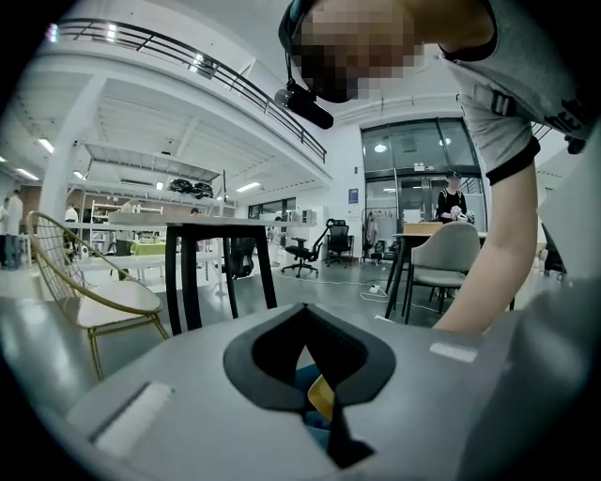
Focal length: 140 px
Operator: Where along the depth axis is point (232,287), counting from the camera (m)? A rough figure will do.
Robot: About 0.84 m
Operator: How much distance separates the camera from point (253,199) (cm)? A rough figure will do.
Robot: About 556 cm
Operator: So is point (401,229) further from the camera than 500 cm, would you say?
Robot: Nope
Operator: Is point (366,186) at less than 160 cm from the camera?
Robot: Nope
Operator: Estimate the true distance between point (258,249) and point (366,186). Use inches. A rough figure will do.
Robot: About 164 in
